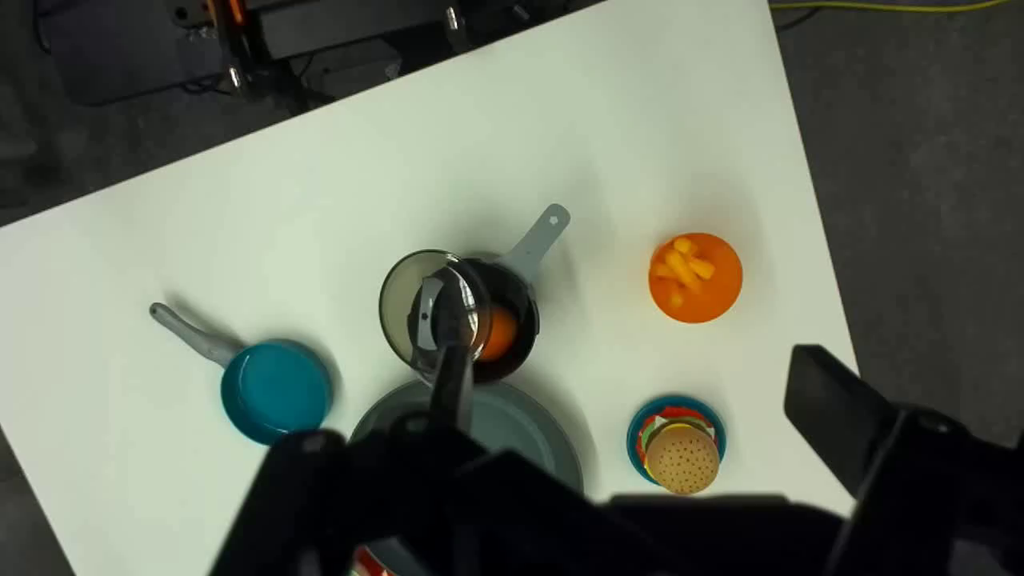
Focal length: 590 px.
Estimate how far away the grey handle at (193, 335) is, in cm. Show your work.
Actual size ≈ 9.4 cm
Edge pixels: (149, 311), (233, 357)
Size in the image = √((233 − 149)² + (357 − 311)²) = 96 px
Depth = focal length × actual size ÷ size in the image = 590 × 9.4 ÷ 96 = 57.8 cm
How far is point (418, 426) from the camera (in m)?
0.12
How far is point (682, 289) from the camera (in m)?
0.52
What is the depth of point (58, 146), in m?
1.49
